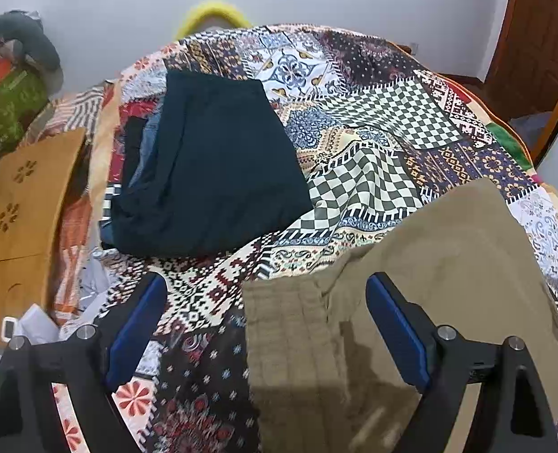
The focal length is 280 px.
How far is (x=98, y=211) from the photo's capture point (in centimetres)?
36.1

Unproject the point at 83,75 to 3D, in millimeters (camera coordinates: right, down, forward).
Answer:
(-1057, -794, 1041)

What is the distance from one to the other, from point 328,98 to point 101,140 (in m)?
0.468

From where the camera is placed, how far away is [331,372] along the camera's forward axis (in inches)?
5.74

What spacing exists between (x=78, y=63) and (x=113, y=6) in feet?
1.220

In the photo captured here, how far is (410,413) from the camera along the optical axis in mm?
122

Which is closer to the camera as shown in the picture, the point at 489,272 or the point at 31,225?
the point at 489,272

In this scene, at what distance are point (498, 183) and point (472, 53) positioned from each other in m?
2.112

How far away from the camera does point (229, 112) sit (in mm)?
406

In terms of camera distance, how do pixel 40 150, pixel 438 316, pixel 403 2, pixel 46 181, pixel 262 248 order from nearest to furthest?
pixel 438 316
pixel 262 248
pixel 46 181
pixel 40 150
pixel 403 2

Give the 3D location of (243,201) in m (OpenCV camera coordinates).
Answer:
(-0.044, -0.030, 0.332)

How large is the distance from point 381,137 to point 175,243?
12.14 inches

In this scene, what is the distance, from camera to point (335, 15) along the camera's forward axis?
3.817 feet

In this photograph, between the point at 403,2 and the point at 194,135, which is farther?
the point at 403,2

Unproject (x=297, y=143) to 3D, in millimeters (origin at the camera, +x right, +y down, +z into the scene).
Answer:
(29, -126, 406)

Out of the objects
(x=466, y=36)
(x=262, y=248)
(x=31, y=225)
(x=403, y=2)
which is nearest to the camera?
(x=262, y=248)

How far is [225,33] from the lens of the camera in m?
0.567

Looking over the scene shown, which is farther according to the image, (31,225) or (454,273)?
(31,225)

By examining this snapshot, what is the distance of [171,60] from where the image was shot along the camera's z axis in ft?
1.641

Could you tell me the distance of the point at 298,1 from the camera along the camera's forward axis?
3.481 ft

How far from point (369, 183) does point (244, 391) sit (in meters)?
0.233

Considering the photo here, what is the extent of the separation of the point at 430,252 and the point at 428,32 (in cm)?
192.6

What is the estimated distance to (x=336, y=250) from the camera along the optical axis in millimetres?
240
